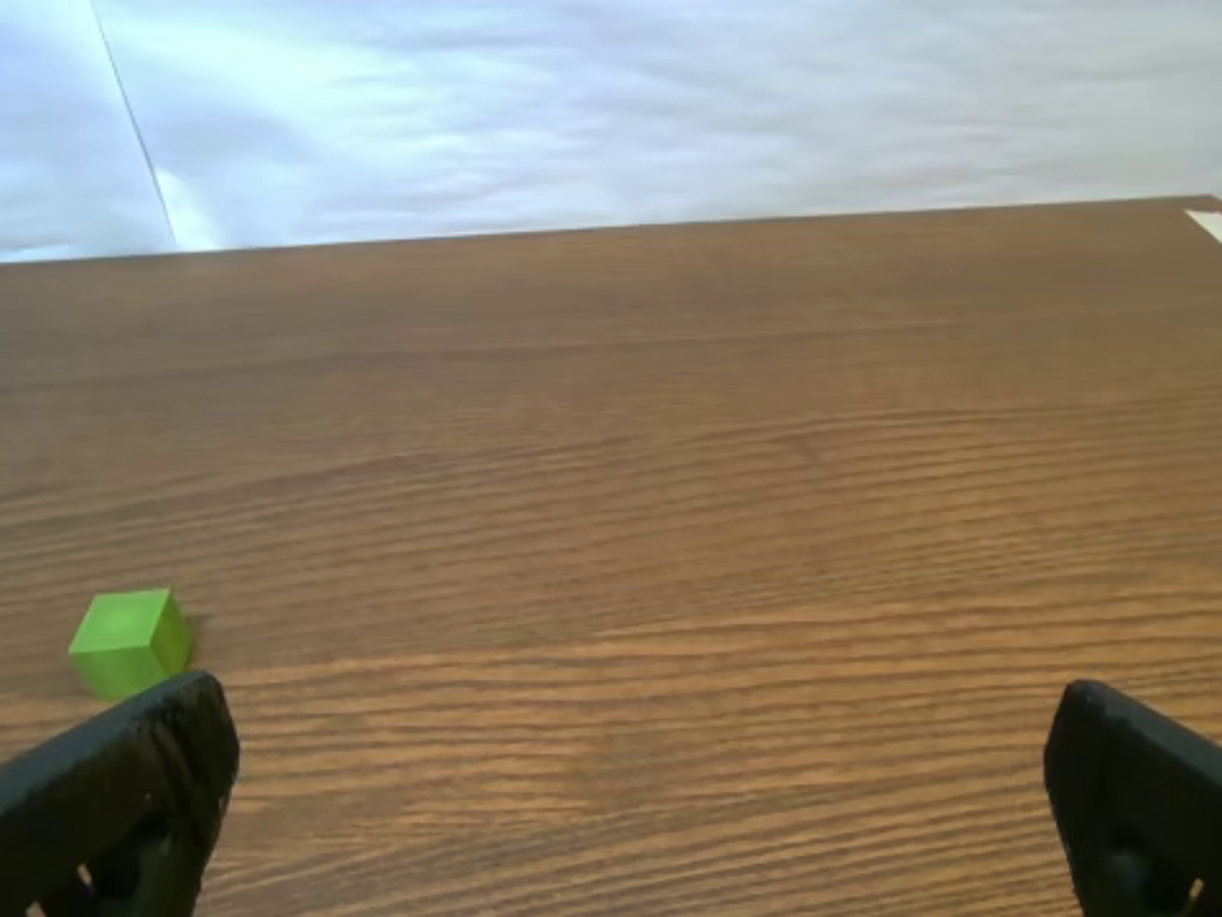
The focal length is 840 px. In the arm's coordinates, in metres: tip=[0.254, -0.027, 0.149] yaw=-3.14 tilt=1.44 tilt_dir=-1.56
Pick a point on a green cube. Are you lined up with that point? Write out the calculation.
Green cube: pixel (133, 640)
Going straight down, the gripper lands: below the image
Error right in the image: about -0.179 m
Error up in the image: about 0.129 m
Image right, in the arm's axes = (cos(yaw), sin(yaw)) = (cos(-3.14), sin(-3.14)) = (-1.000, -0.002)
Image up, in the arm's axes = (-sin(yaw), cos(yaw)) = (0.002, -1.000)
Move = error right * image right + error up * image up = -0.179 * (-1.000, -0.002) + 0.129 * (0.002, -1.000) = (0.179, -0.129) m
New position = tip + move = (0.254, -0.027) + (0.179, -0.129) = (0.433, -0.156) m
Length of the move = sqrt(0.179^2 + (-0.129)^2) = 0.221 m
Lined up (within 0.02 m)? 0.221 >= 0.02, so no
